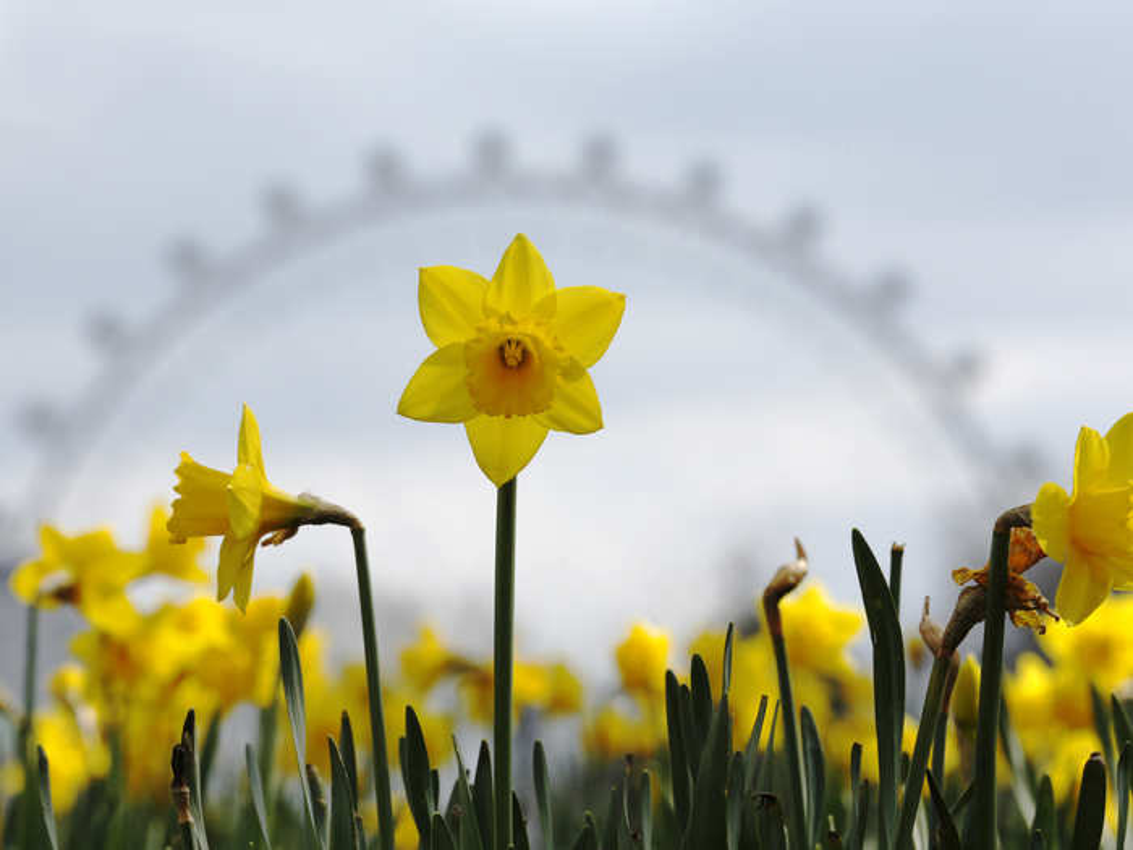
the daffodil petal at pixel (504, 444) span across:
0.03 meters
the daffodil center cup at pixel (512, 368) width:
0.04 meters
